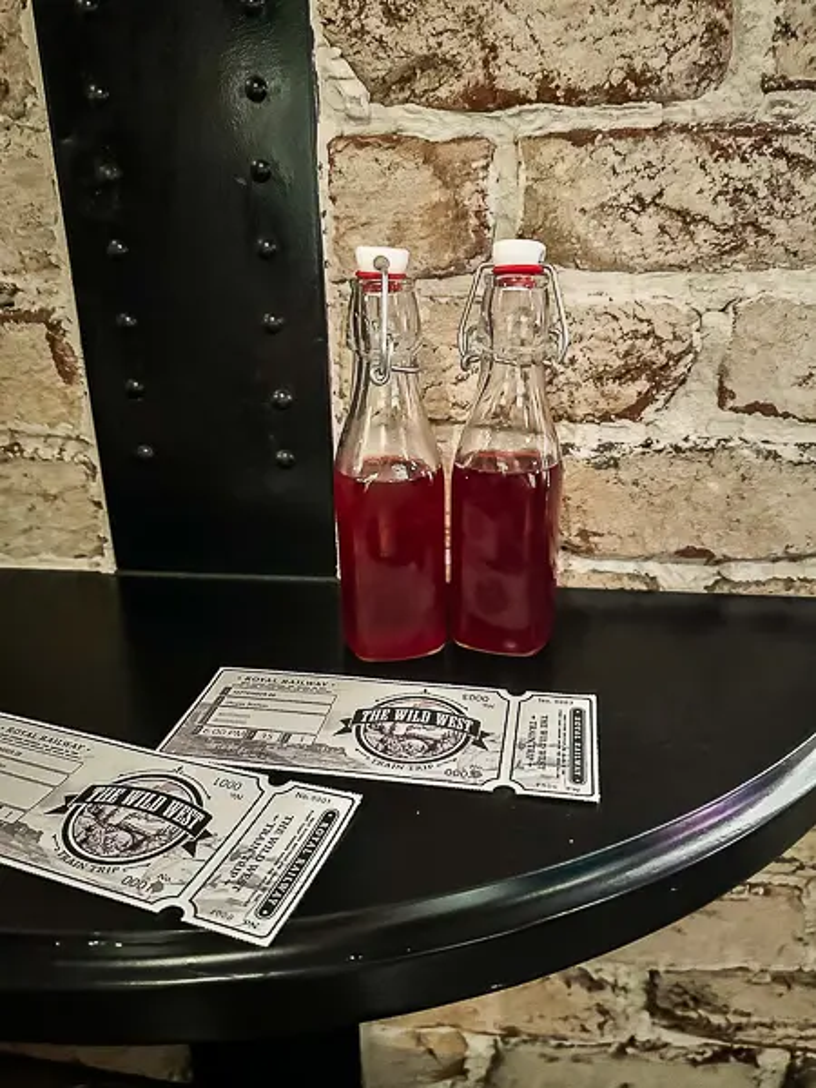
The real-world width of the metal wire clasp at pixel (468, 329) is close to 2.1 inches.
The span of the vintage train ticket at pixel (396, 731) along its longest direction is 7.2 inches.
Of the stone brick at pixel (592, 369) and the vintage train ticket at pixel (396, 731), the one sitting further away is the stone brick.
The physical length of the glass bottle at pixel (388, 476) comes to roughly 7.7 inches.
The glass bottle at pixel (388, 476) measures 2.0 inches across.
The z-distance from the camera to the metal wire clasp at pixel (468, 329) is 31.5 inches.
